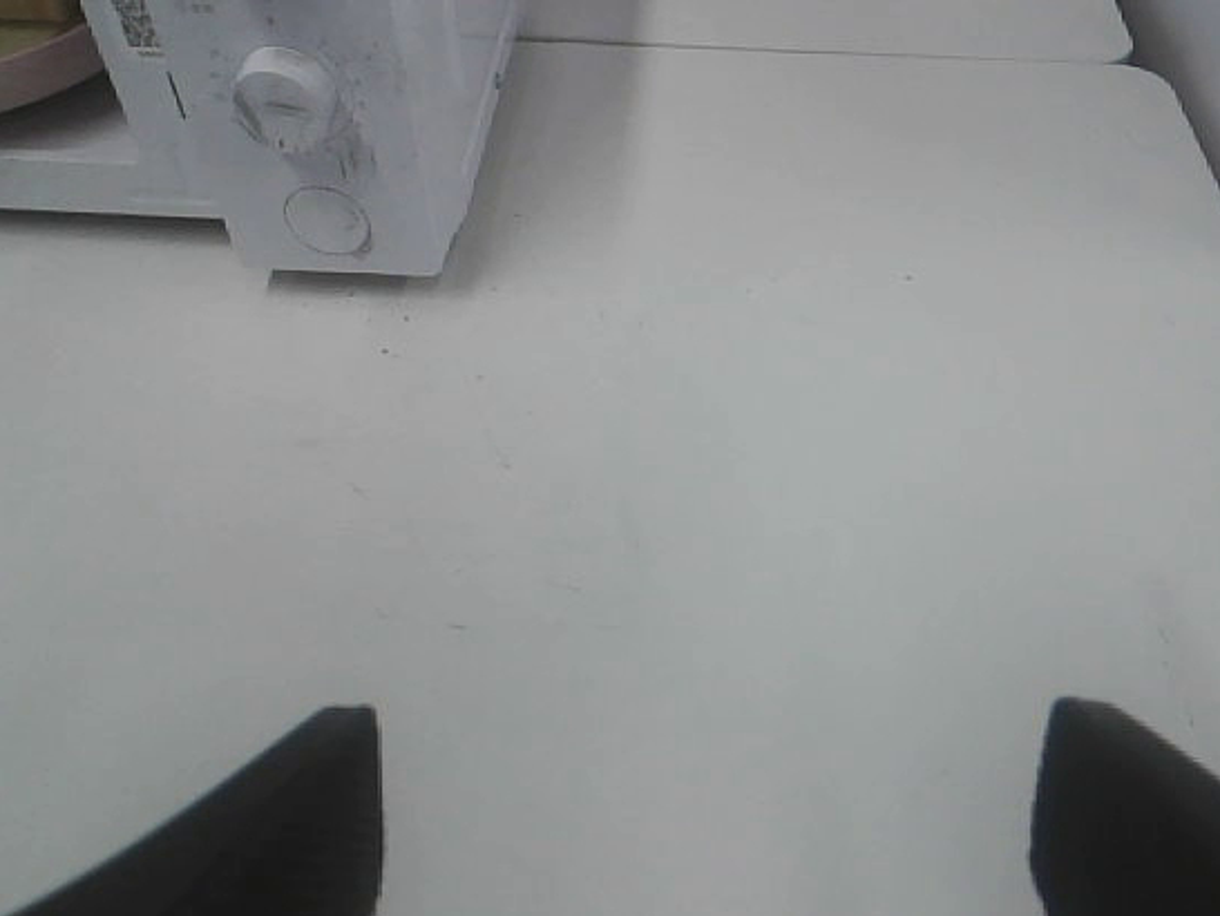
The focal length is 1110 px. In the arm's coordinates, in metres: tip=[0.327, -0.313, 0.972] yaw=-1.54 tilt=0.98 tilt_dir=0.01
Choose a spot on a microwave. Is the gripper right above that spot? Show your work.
Microwave: at (316, 123)
Where the gripper would land: below the picture
Gap right in the picture ≈ -0.141 m
Gap up in the picture ≈ 0.327 m
Picture right, in the arm's axes = (cos(yaw), sin(yaw)) = (cos(-1.54), sin(-1.54)) = (0.031, -1.000)
Picture up, in the arm's axes = (-sin(yaw), cos(yaw)) = (1.000, 0.031)
Move = gap right × picture right + gap up × picture up = -0.141 × (0.031, -1.000) + 0.327 × (1.000, 0.031) = (0.323, 0.151) m
Target = tip + move = (0.327, -0.313) + (0.323, 0.151) = (0.650, -0.162) m
Length of the move = √(0.323² + 0.151²) = 0.357 m
Lined up (within 0.02 m)? 0.357 ≥ 0.02, so no
